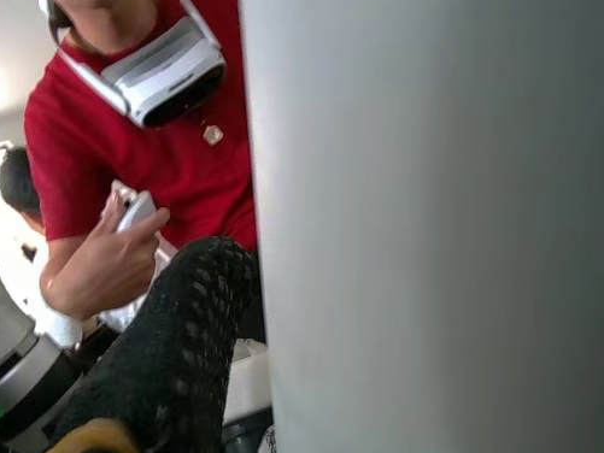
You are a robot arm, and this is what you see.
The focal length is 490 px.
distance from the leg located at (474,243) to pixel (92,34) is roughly 792 millimeters
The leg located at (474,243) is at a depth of 50 millimeters.
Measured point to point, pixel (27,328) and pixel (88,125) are 542 millimeters apart.
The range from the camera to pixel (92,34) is 715 millimeters.
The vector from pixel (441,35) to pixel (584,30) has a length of 19 millimeters.
